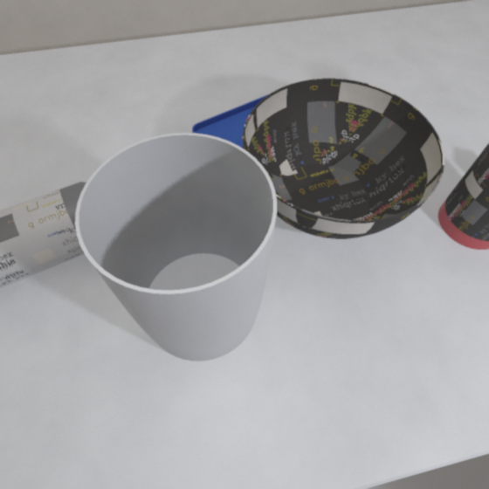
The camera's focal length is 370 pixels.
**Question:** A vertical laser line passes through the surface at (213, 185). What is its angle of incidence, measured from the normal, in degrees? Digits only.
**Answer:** 89

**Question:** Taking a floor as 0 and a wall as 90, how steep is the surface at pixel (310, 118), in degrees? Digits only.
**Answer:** 64

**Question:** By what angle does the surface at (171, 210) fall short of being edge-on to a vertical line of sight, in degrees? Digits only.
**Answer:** 1

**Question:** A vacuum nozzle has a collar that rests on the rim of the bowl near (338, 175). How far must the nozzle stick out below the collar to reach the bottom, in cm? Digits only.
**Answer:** 7.4

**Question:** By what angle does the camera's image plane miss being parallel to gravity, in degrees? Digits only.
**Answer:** 59

